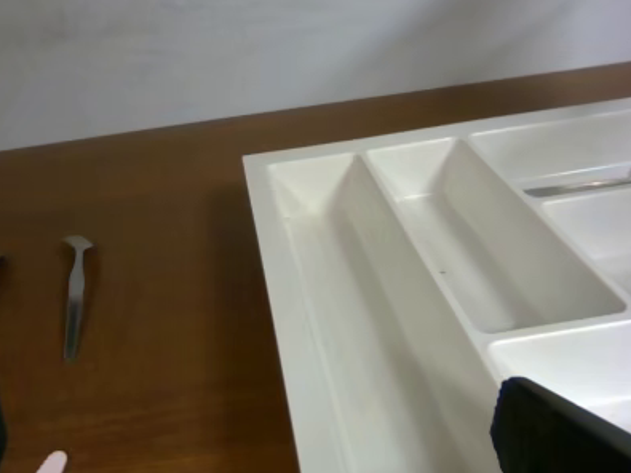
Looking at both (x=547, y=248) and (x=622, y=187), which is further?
(x=622, y=187)

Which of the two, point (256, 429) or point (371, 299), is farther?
point (371, 299)

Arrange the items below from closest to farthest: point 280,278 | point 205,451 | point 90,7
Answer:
point 205,451
point 280,278
point 90,7

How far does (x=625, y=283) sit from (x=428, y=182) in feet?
0.500

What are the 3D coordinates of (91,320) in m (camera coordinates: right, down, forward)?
(-0.152, 0.057, 0.339)

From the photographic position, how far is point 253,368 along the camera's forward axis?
12.01 inches

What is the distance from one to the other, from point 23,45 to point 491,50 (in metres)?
0.518

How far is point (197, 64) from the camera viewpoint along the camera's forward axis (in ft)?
1.817

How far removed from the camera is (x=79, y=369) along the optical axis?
0.305 meters

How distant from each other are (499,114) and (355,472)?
1.403ft

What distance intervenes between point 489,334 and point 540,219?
0.372ft

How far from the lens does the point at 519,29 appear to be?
61.2 centimetres

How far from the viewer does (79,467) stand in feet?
0.839

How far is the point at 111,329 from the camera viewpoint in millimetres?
332

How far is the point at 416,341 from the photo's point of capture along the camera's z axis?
1.053 ft

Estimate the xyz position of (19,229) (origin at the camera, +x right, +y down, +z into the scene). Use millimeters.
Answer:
(-260, -6, 429)

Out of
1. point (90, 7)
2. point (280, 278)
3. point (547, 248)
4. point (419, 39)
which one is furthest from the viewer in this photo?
point (419, 39)

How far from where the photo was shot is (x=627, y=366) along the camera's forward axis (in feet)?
0.914

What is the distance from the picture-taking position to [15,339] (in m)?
0.325

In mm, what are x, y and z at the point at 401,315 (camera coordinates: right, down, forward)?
(53, 50, 338)

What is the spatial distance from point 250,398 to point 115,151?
0.365 m

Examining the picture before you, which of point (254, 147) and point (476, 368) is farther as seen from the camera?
point (254, 147)

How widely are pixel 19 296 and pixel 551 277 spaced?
36.2 centimetres
